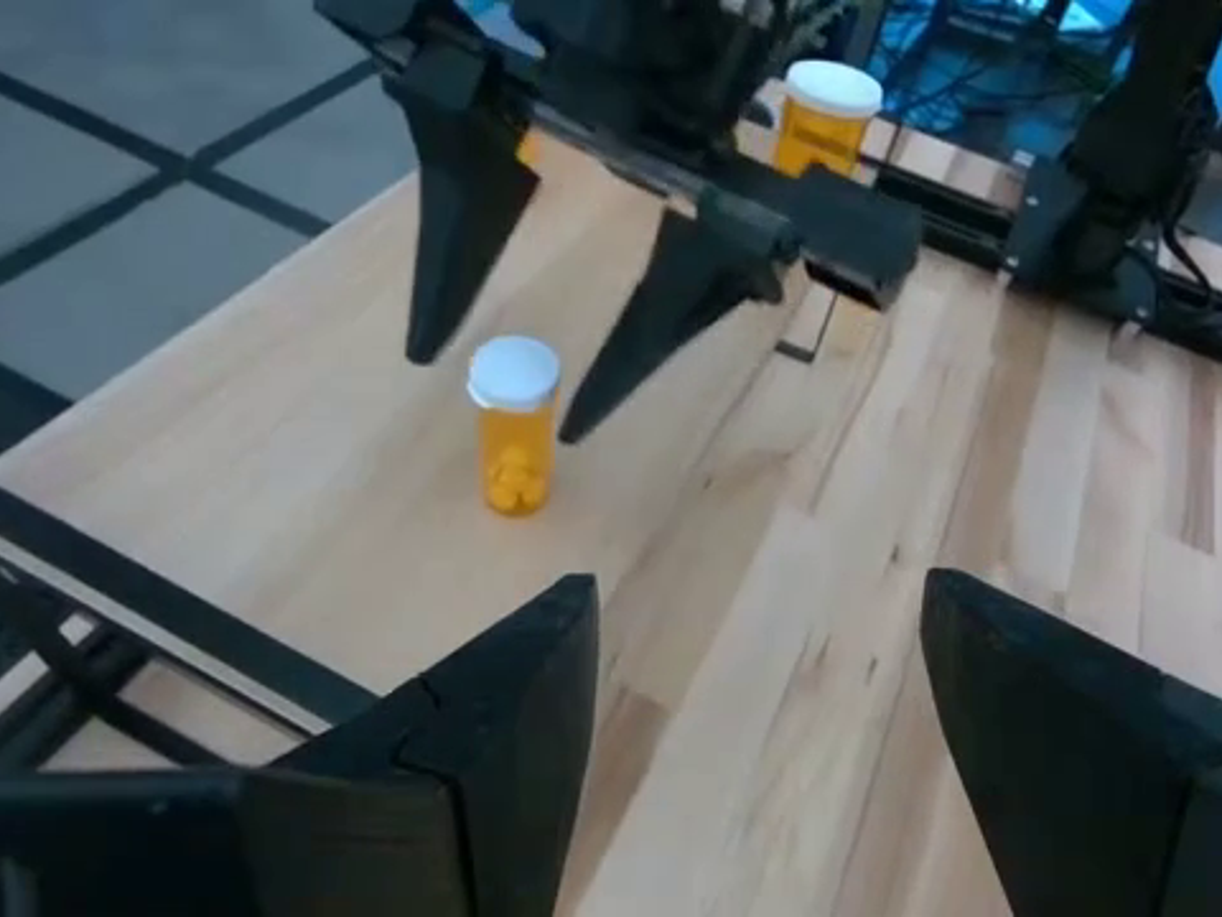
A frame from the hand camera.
- How wide should I open the fingers to get around the orange medicine bottle at pixel (515, 360), in cm?
- 2.1cm.
- Tell me the distance from the camera to the orange medicine bottle at pixel (515, 360). Measure in cm.
- 24.2cm.
